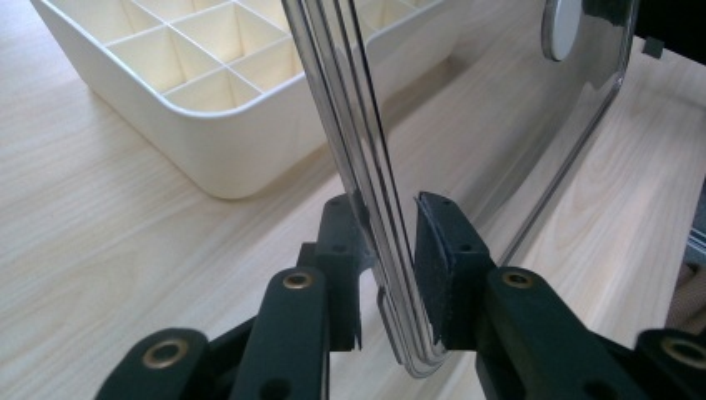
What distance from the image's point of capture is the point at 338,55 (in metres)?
0.066

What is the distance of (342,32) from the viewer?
6.5 cm

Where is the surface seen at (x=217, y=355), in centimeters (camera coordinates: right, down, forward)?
(-2.3, 2.7, 6.3)

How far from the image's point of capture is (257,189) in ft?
0.752

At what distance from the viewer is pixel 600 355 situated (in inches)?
2.02

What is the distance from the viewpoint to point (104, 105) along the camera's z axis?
261 millimetres

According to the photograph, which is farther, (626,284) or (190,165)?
(626,284)

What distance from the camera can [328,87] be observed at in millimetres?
68

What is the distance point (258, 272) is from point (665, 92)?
442mm

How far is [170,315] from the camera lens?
0.601 ft

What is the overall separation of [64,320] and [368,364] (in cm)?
15.2

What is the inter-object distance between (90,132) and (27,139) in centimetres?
3.6

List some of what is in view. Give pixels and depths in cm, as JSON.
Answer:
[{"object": "tray", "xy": [192, 82], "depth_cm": 21.5}]

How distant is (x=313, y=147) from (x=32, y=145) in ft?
0.598

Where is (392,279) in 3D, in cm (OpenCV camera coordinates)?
(1.0, 2.0, 9.1)

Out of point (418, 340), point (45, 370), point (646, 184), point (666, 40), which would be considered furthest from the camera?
point (666, 40)

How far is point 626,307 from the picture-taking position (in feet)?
0.723

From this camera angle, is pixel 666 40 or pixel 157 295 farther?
pixel 666 40
